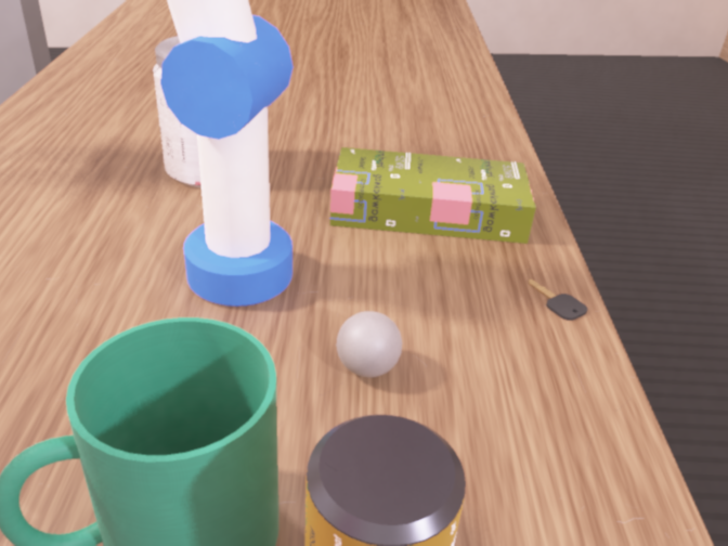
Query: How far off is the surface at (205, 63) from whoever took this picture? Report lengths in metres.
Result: 0.404 m
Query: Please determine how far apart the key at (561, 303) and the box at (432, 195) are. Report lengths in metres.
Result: 0.142 m
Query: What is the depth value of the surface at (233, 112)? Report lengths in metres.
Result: 0.417 m
